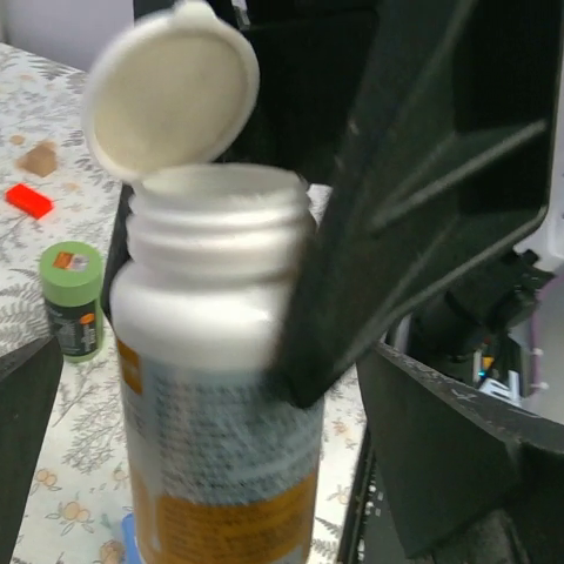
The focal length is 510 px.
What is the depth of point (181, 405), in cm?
10.1
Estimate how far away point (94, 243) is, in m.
0.56
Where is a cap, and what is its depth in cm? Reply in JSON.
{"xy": [175, 73], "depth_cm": 9.7}
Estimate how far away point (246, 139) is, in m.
0.15
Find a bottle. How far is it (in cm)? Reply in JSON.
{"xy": [223, 443], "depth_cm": 10.3}
